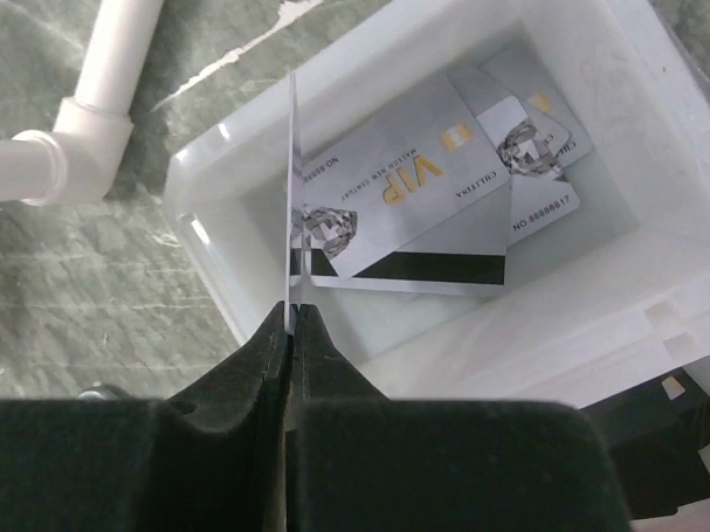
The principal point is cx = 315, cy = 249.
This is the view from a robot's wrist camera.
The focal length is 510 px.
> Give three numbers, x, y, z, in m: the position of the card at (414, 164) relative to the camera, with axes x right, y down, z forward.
0.043, -0.036, 0.219
